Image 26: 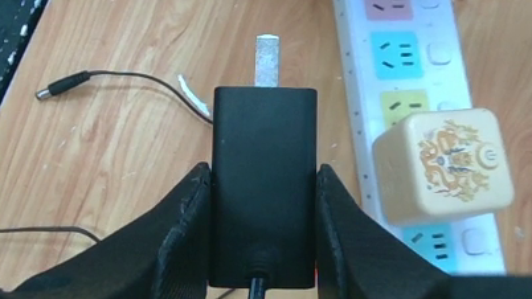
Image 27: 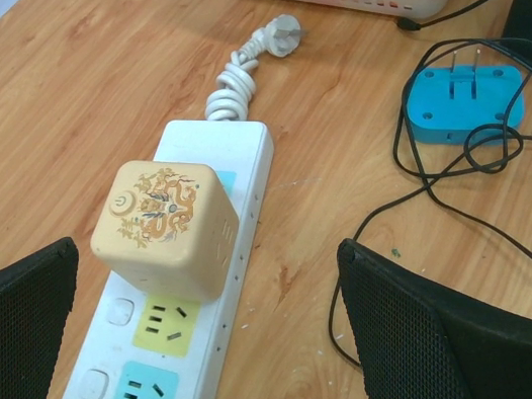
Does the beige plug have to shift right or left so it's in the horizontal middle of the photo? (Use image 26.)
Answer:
left
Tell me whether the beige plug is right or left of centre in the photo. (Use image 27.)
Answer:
left
